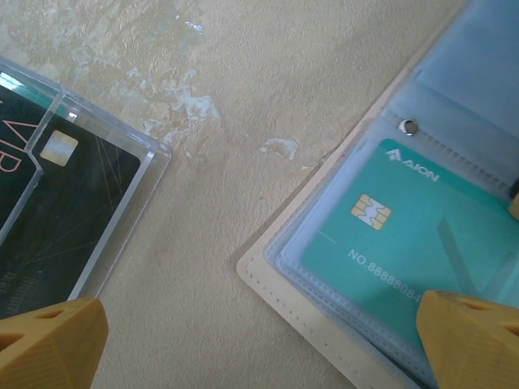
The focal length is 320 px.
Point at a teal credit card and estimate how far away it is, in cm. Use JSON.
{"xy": [411, 230], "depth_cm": 10.2}
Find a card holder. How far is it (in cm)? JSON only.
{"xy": [442, 126], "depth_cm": 11.0}
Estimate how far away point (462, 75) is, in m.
0.113
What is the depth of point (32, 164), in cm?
10.9
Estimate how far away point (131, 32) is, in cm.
16.2
